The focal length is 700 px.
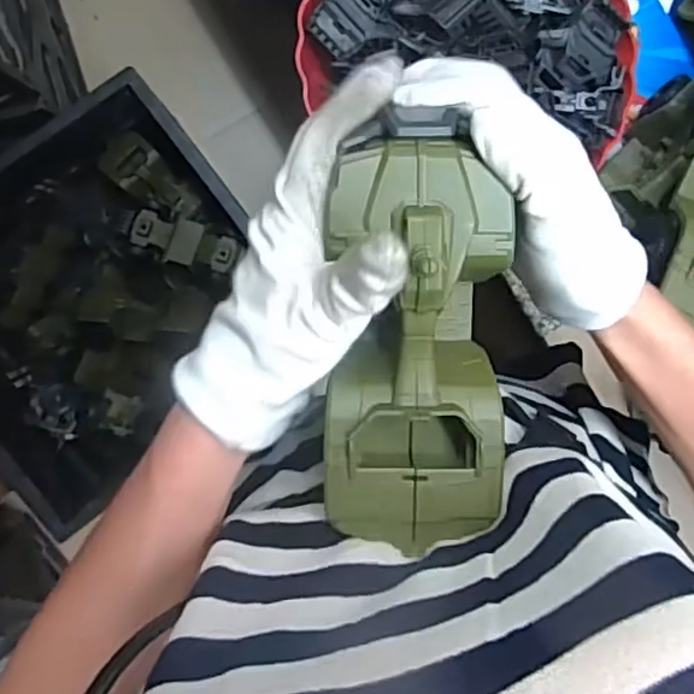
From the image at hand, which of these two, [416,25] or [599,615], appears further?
[416,25]

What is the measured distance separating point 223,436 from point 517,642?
0.149m

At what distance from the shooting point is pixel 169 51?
1210 mm

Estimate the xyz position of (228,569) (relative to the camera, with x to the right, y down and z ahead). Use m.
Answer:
(-0.048, 0.089, 0.309)

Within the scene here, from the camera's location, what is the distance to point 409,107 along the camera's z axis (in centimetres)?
28.7

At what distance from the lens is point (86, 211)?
116.0 centimetres

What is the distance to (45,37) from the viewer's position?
3.246 feet

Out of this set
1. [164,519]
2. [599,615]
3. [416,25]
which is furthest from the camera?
[416,25]

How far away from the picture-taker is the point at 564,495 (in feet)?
0.966

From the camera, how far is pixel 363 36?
1.566 ft

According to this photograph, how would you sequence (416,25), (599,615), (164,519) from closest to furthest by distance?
1. (599,615)
2. (164,519)
3. (416,25)

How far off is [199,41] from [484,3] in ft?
2.921

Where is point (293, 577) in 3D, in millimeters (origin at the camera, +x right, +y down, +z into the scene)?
(-21, 92, 305)

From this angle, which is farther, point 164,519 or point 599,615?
point 164,519

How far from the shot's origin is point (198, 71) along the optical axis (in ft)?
4.053

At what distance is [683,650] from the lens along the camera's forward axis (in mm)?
201

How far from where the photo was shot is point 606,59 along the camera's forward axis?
48.3 cm

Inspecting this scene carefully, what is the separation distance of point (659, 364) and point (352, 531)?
0.165m

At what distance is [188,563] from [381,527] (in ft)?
0.291

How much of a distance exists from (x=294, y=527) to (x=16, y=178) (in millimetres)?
880

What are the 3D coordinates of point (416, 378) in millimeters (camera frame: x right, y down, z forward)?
(31, 12, 309)

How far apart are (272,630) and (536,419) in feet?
0.641
